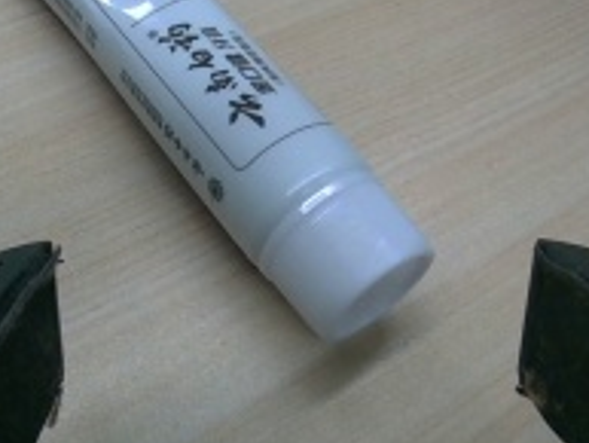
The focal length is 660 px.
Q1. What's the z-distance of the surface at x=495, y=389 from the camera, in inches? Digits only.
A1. 5.4

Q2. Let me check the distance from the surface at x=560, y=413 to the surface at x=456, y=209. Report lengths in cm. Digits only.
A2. 7.4

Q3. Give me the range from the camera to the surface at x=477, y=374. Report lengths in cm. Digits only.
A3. 13.8

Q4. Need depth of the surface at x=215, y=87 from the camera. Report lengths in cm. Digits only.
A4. 13.1

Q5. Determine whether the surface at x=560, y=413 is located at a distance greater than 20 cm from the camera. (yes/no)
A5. no

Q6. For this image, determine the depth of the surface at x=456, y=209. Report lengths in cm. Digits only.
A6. 15.9

